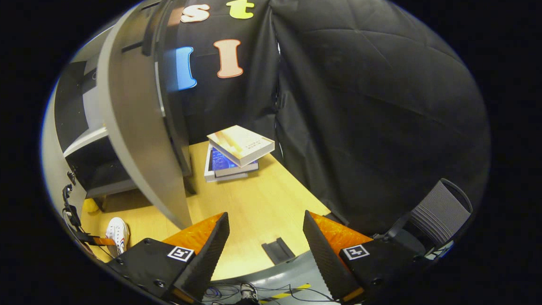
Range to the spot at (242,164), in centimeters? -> 49.1
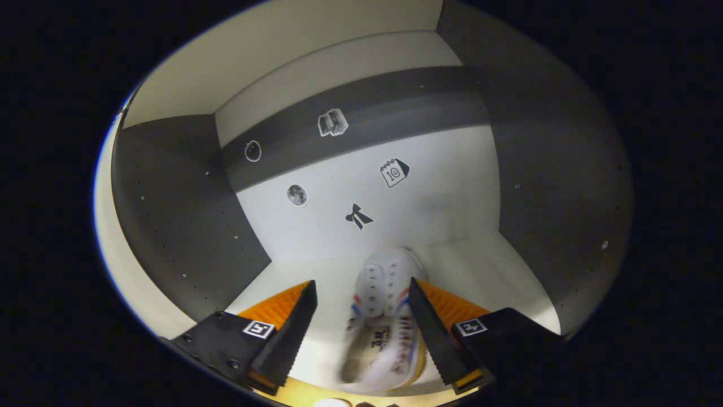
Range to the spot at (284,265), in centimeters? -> 35.8
